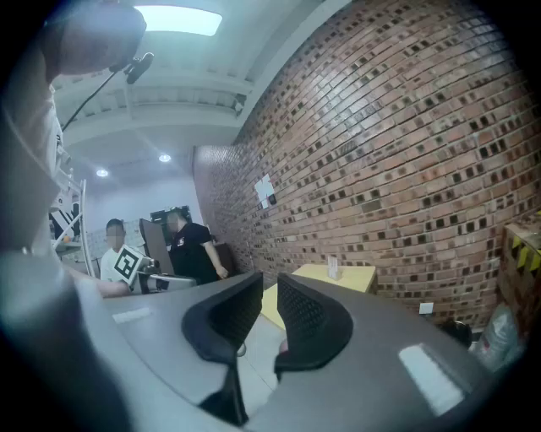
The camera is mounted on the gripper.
estimated depth of the surface at column 207, row 213 = 4.35 m
camera-to-surface at column 284, row 164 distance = 1.06 m
the surface at column 203, row 195 distance from viewpoint = 4.39 m
3D distance between the surface at column 250, row 262 and the surface at column 274, row 246 = 0.95 m
more remote of the surface at column 204, row 159 and the surface at column 274, row 246 = the surface at column 204, row 159
the surface at column 204, row 159 → the surface at column 364, row 255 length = 3.99 m
